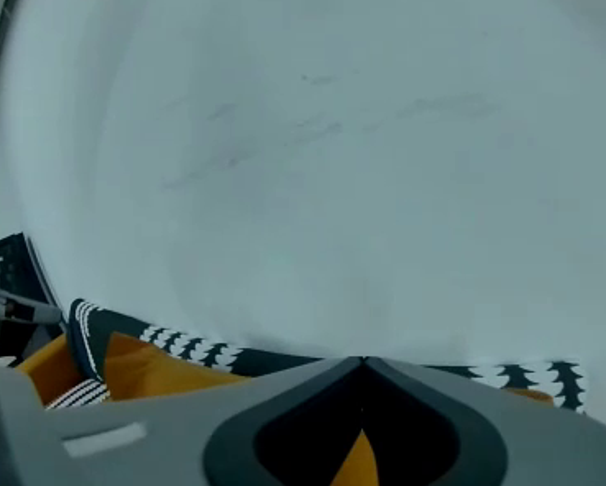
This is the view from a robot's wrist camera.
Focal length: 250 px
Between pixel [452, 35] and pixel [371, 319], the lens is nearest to pixel [452, 35].
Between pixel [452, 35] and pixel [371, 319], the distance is 32.9 centimetres.
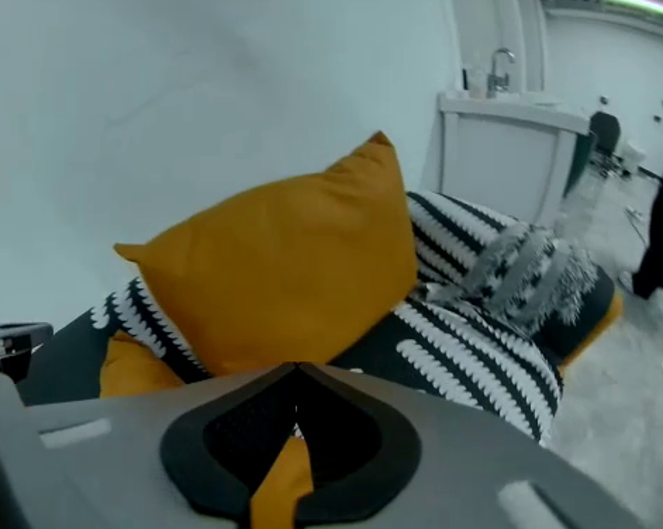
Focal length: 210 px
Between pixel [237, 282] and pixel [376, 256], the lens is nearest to pixel [237, 282].
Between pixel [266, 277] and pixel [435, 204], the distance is 48.0 centimetres.
